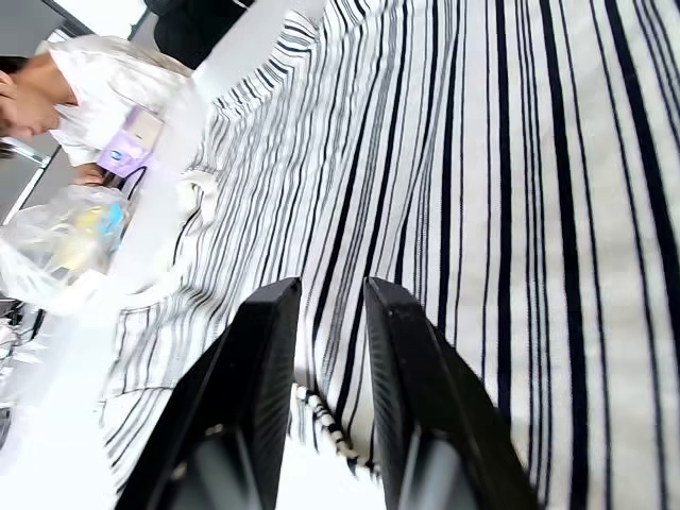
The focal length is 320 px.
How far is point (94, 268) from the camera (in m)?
0.46
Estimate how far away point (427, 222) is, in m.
0.15
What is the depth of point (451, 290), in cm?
12.8
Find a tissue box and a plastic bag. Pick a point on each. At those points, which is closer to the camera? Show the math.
Tissue box: pixel (125, 153), depth ≈ 67.1 cm
Plastic bag: pixel (57, 244), depth ≈ 48.1 cm
Compare the depths: 48.1 < 67.1
Answer: plastic bag
